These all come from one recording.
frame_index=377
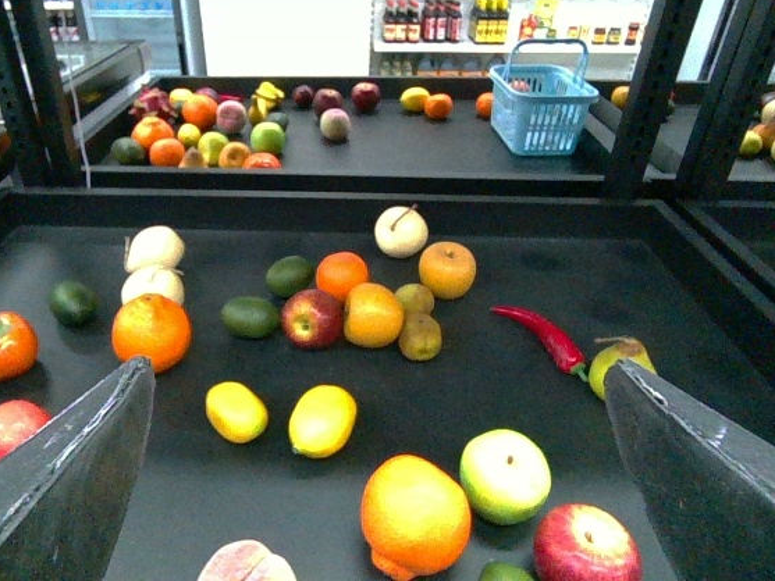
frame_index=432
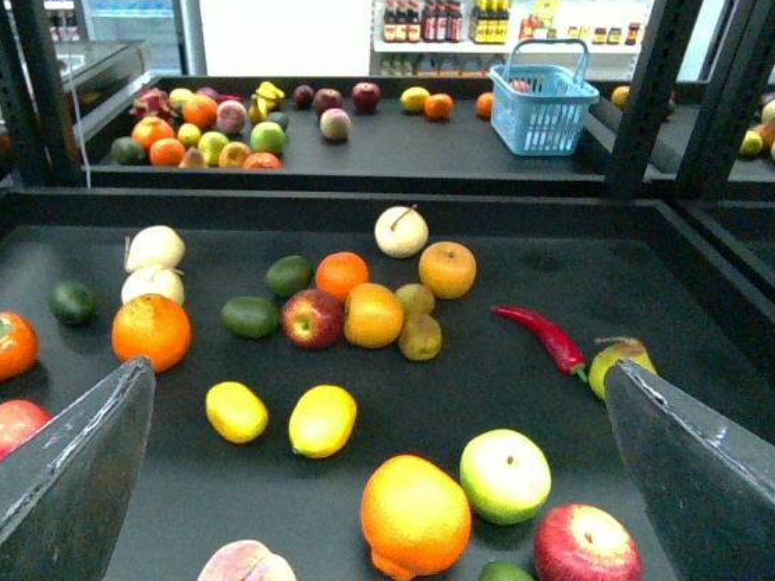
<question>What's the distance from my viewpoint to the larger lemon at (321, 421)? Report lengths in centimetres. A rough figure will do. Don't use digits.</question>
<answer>Fifty-eight centimetres</answer>
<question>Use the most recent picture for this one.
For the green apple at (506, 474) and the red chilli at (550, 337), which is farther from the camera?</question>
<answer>The red chilli</answer>
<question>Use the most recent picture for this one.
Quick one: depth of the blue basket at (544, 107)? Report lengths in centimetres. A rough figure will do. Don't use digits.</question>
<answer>One hundred thirty centimetres</answer>
